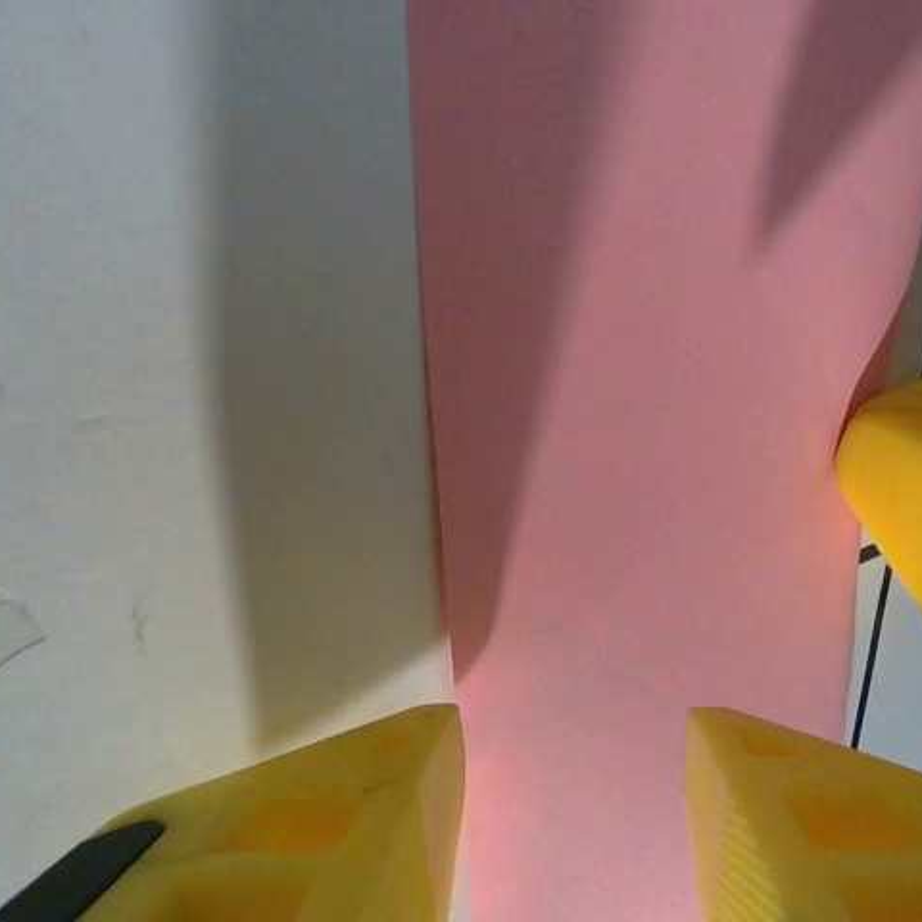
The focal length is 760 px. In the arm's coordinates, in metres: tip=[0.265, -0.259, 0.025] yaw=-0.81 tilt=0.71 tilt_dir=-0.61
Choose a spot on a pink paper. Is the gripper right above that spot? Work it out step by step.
Pink paper: pixel (671, 191)
Going straight down, the gripper lands at: (493, 681)
Offset right in the picture ≈ 0.030 m
Offset up in the picture ≈ 0.064 m
Picture right, in the arm's axes = (cos(yaw), sin(yaw)) = (cos(-0.81), sin(-0.81)) = (0.689, -0.724)
Picture up, in the arm's axes = (-sin(yaw), cos(yaw)) = (0.724, 0.689)
Move = offset right × picture right + offset up × picture up = 0.030 × (0.689, -0.724) + 0.064 × (0.724, 0.689) = (0.067, 0.022) m
New position = tip + move = (0.265, -0.259) + (0.067, 0.022) = (0.332, -0.237) m
Length of the move = √(0.067² + 0.022²) = 0.071 m
Lined up (within 0.02 m)? 0.071 ≥ 0.02, so no
